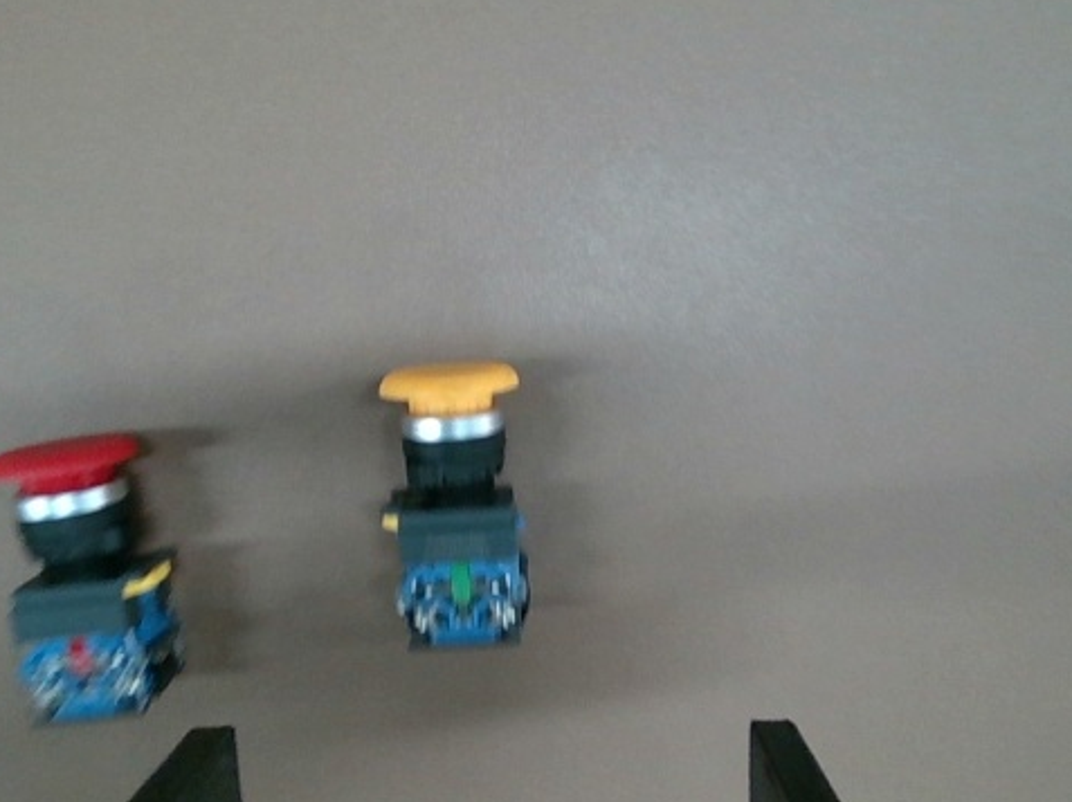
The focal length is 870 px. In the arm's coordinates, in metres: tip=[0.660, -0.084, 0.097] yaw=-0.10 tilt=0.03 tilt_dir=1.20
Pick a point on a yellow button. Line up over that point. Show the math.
Yellow button: pixel (457, 522)
Spot straight below the gripper: (508, 605)
Gap right in the picture ~ -0.015 m
Gap up in the picture ~ 0.025 m
Picture right, in the arm's axes = (cos(yaw), sin(yaw)) = (cos(-0.10), sin(-0.10)) = (0.995, -0.100)
Picture up, in the arm's axes = (-sin(yaw), cos(yaw)) = (0.100, 0.995)
Move = gap right * picture right + gap up * picture up = -0.015 * (0.995, -0.100) + 0.025 * (0.100, 0.995) = (-0.012, 0.026) m
Target = tip + move = (0.660, -0.084) + (-0.012, 0.026) = (0.648, -0.058) m
Distance to move = sqrt((-0.012)**2 + 0.026**2) = 0.029 m
Lined up before the move (within 0.02 m)? 0.029 >= 0.02, so no
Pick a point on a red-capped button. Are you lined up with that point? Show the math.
Red-capped button: pixel (79, 578)
Spot straight below the gripper: (508, 605)
Gap right in the picture ~ -0.125 m
Gap up in the picture ~ 0.010 m
Picture right, in the arm's axes = (cos(yaw), sin(yaw)) = (cos(-0.10), sin(-0.10)) = (0.995, -0.100)
Picture up, in the arm's axes = (-sin(yaw), cos(yaw)) = (0.100, 0.995)
Move = gap right * picture right + gap up * picture up = -0.125 * (0.995, -0.100) + 0.010 * (0.100, 0.995) = (-0.123, 0.022) m
Target = tip + move = (0.660, -0.084) + (-0.123, 0.022) = (0.537, -0.062) m
Distance to move = sqrt((-0.123)**2 + 0.022**2) = 0.125 m
Lined up (within 0.02 m)? 0.125 >= 0.02, so no
